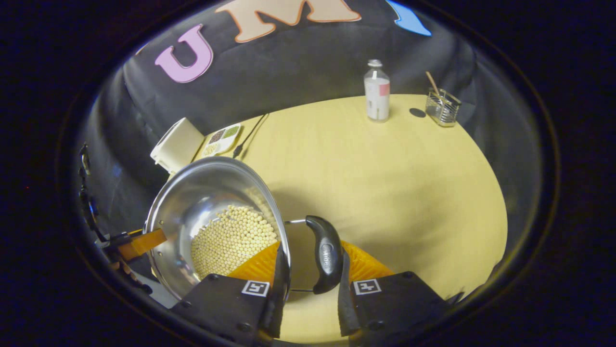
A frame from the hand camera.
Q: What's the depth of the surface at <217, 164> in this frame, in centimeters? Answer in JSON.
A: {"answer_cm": 17.3}
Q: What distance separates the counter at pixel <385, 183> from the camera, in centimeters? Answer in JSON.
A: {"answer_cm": 26.8}
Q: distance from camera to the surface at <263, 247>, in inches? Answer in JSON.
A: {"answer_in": 6.8}
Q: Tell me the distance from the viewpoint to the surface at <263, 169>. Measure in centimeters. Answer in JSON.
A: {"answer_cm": 36.9}
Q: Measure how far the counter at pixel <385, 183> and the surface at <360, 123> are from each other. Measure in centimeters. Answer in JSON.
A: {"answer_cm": 21.2}
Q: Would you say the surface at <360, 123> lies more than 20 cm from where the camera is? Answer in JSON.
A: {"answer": true}
